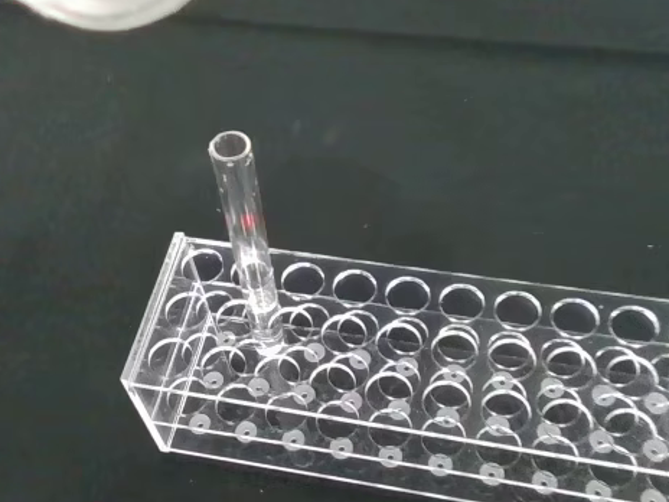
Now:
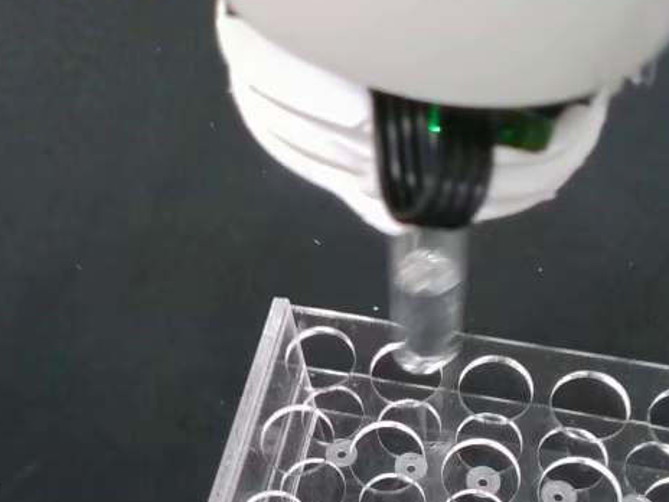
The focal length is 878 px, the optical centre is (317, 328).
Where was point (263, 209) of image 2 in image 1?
[181, 188]
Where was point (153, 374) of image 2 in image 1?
[104, 296]
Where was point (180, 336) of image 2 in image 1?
[123, 272]
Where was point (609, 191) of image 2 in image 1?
[414, 175]
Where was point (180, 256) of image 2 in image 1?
[123, 220]
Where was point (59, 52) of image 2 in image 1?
[36, 79]
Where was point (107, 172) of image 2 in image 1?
[71, 163]
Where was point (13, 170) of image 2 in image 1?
[4, 163]
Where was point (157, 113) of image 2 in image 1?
[108, 122]
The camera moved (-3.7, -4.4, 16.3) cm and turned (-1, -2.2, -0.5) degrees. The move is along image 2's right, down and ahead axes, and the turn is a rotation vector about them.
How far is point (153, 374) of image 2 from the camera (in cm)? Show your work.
Same point in image 1: (104, 296)
Lens distortion: small
Corrected for the turn = (104, 296) rotated by (1, 2.2, 0.5) degrees = (140, 279)
Parallax in y = 279 − 374 = -95 px
Pixels from centre = 279 − 328 = -49 px
Depth = (focal length × move down − pixels from centre × move ahead) / parallax = (878 × (-4.4) − (-49) × 16.3) / (-95) = (-3863.2 − (-798.7)) / (-95) = -3064.5 / (-95) = 32.3 cm
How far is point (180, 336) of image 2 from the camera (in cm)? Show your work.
Same point in image 1: (123, 272)
Lens distortion: small
Corrected for the turn = (123, 272) rotated by (1, 2.2, 0.5) degrees = (158, 256)
Parallax in y = 256 − 336 = -80 px
Pixels from centre = 256 − 328 = -72 px
Depth = (focal length × move down − pixels from centre × move ahead) / parallax = (878 × (-4.4) − (-72) × 16.3) / (-80) = (-3863.2 − (-1173.6)) / (-80) = -2689.6 / (-80) = 33.6 cm
